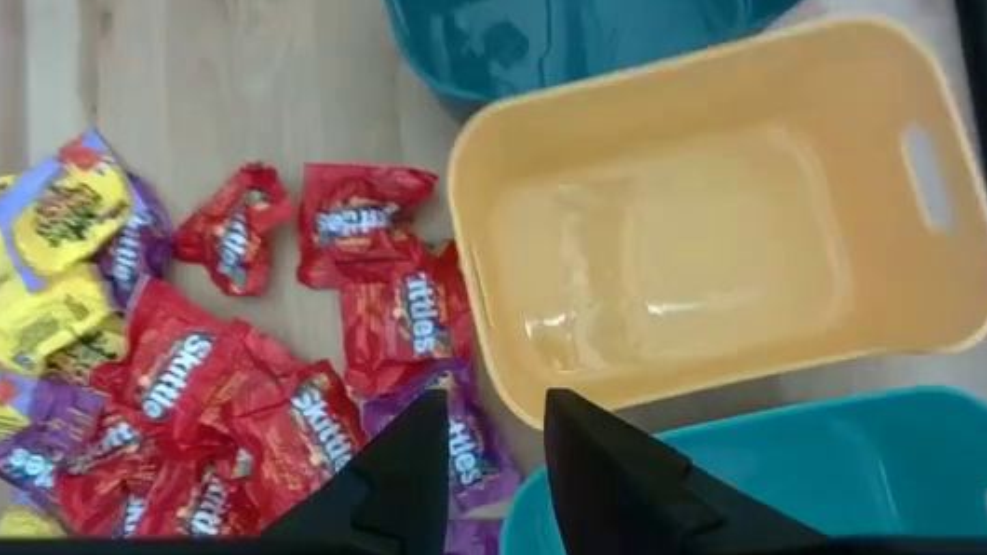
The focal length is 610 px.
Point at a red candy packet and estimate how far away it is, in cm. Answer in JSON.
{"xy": [358, 241], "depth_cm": 32.0}
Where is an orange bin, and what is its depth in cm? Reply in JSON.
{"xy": [727, 228], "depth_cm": 31.2}
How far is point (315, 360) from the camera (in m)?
0.34
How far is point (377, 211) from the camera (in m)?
0.32
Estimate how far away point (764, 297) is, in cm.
30.5
